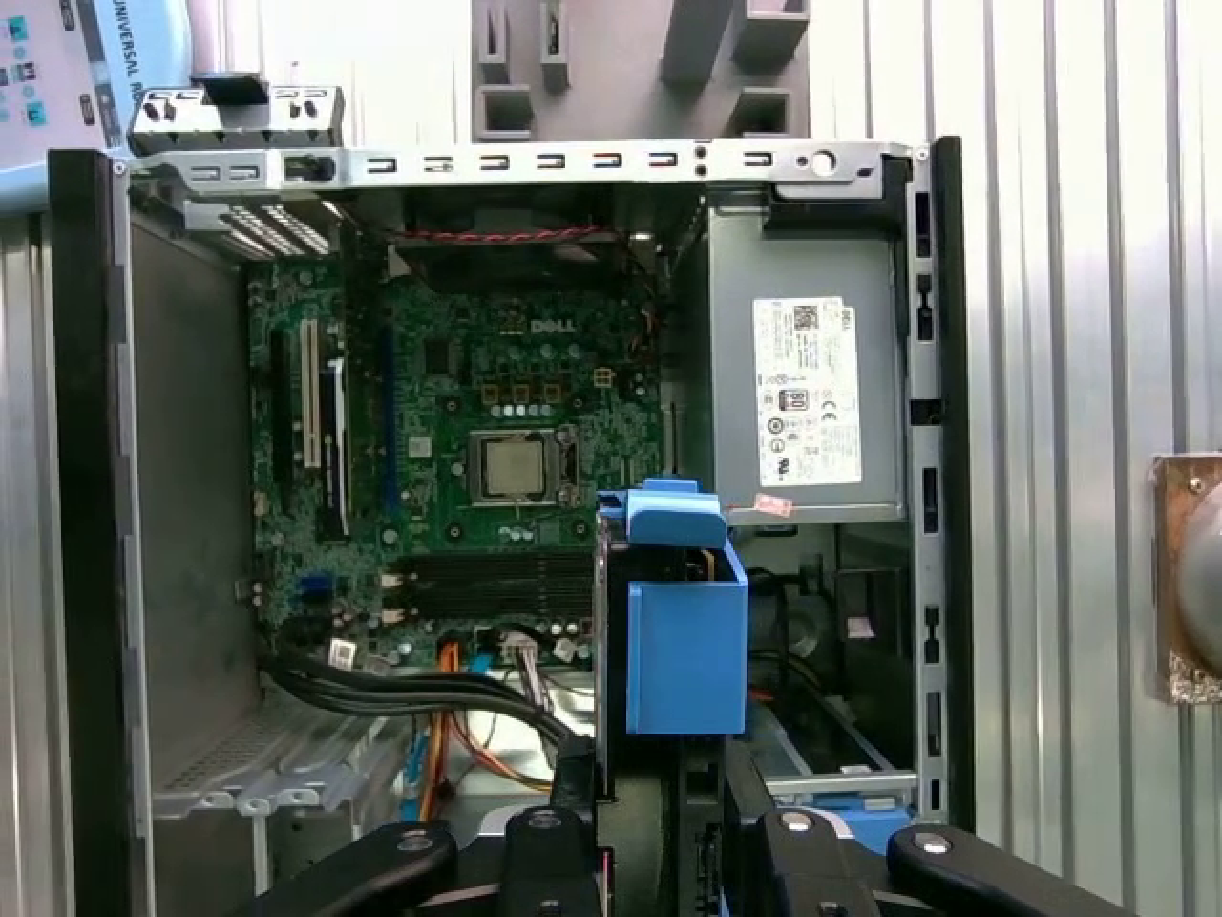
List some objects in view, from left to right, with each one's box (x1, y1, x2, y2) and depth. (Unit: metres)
1. metal expansion slot bracket: [130, 76, 344, 155], 0.335 m
2. green computer motherboard: [248, 258, 663, 667], 0.449 m
3. rusty metal plate: [1153, 453, 1222, 705], 0.468 m

